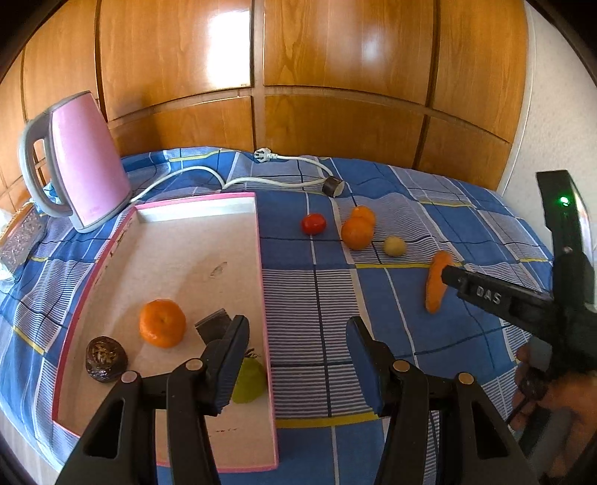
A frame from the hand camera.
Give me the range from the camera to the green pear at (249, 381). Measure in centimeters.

It's about 12.8 centimeters away.

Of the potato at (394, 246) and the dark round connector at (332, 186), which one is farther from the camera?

the dark round connector

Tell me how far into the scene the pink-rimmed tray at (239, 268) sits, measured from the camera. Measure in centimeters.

I'd estimate 23.1 centimeters.

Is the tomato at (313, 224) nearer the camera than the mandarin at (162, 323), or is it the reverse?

That would be the mandarin.

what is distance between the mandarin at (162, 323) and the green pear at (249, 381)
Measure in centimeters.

7.9 centimeters or so.

